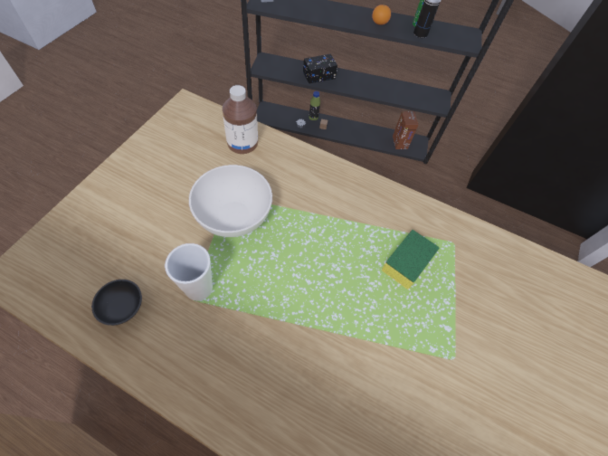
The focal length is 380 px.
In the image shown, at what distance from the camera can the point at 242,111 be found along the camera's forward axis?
74.0cm

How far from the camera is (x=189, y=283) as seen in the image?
0.56 metres

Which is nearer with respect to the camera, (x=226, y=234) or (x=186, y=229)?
(x=226, y=234)

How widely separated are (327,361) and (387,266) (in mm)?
196

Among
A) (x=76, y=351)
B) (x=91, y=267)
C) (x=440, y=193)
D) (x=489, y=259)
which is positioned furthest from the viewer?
(x=440, y=193)

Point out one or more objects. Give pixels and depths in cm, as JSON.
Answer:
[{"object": "sponge", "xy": [410, 259], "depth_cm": 67.9}, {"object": "bowl", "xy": [231, 200], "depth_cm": 75.7}, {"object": "bottle", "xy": [240, 121], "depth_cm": 74.8}]

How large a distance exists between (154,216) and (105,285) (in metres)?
0.16

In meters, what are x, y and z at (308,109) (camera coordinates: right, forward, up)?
(0.020, 2.000, 0.622)

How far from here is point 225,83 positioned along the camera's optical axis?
206.3 centimetres

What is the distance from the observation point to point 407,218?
0.77 metres

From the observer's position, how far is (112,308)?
2.072 feet

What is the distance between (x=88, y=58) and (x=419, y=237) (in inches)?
87.35

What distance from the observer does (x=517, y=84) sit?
7.281 feet

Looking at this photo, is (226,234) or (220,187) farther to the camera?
(220,187)

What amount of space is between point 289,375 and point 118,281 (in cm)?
32.8

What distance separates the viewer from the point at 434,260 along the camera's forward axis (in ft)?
2.38

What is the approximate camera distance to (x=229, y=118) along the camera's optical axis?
0.75 metres

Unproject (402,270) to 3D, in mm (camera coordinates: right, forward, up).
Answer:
(171, 667, -74)
